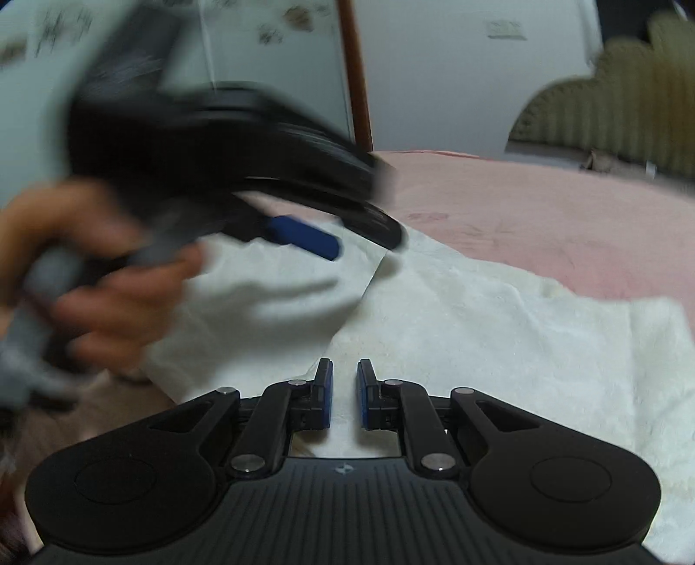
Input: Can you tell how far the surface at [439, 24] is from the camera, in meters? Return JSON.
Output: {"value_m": 1.068}
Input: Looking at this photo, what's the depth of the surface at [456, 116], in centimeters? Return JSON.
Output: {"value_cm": 129.4}
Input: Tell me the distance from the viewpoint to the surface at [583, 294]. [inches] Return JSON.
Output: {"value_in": 9.2}
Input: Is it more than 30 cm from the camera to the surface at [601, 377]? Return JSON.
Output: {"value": false}
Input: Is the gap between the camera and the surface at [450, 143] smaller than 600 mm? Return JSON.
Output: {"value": false}
